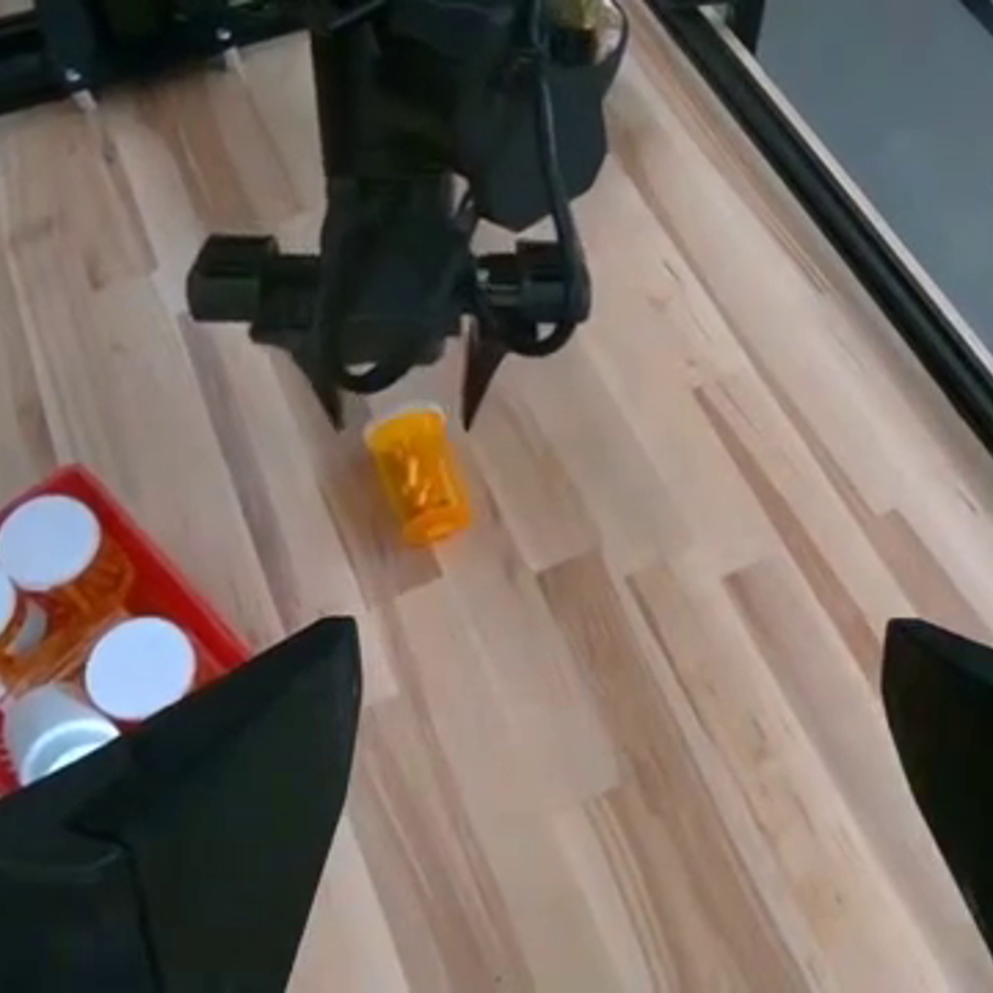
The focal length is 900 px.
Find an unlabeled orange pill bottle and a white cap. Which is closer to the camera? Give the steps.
Unlabeled orange pill bottle: at (409, 431), depth: about 47.5 cm
White cap: at (48, 536), depth: about 37.5 cm
Depths: 37.5 < 47.5
Closer: white cap
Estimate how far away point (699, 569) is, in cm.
48.8
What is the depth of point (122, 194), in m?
0.596
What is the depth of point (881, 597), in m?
0.482
